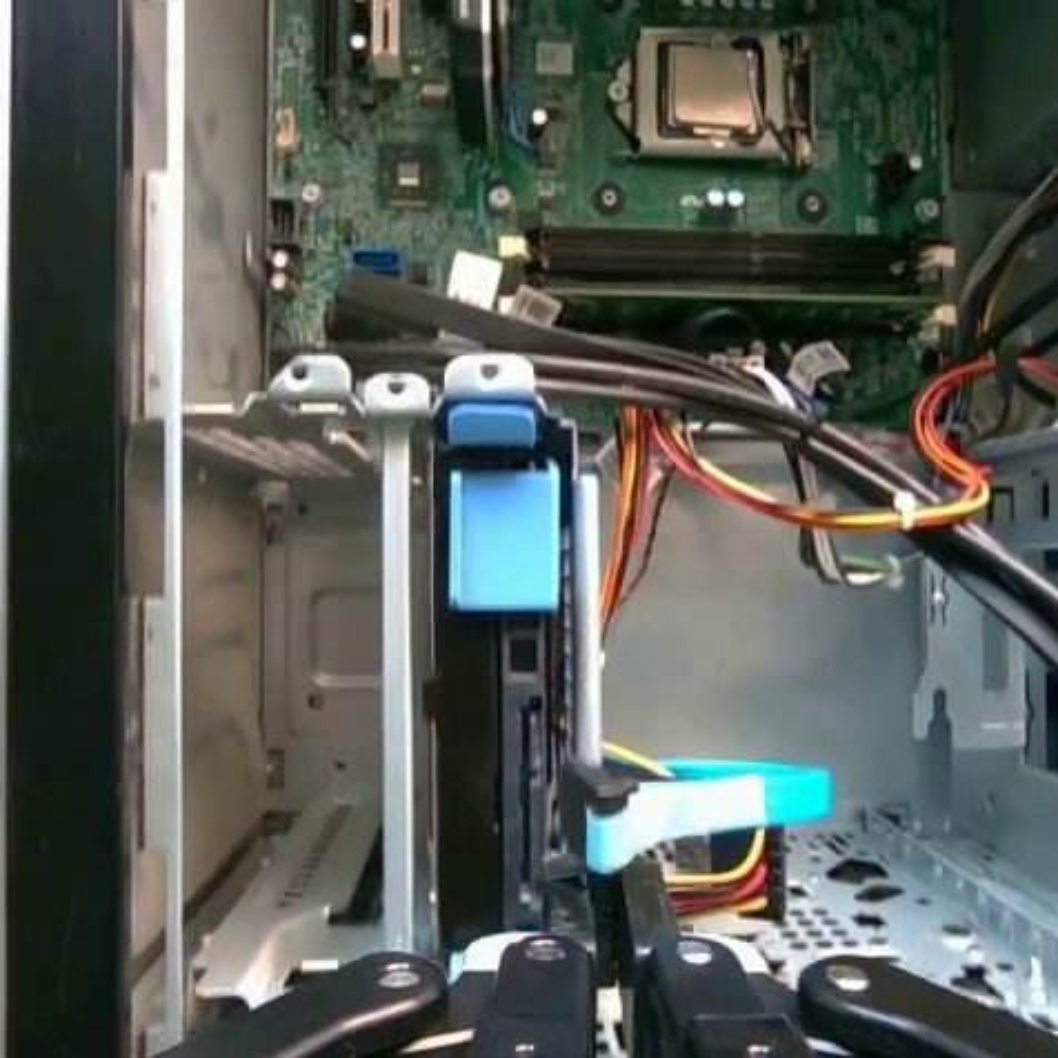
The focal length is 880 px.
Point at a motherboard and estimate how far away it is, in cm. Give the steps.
Pixel: (707, 176)
Edges: (270, 212), (941, 212)
Apparent size = 941 - 270 = 671 px
Physical size: about 24.0 cm
Depth = focal length * physical size / apparent size = 880 * 24.0 / 671 = 31.5 cm
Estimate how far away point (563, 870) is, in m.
0.17
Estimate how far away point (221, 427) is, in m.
0.18
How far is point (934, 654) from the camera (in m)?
0.28
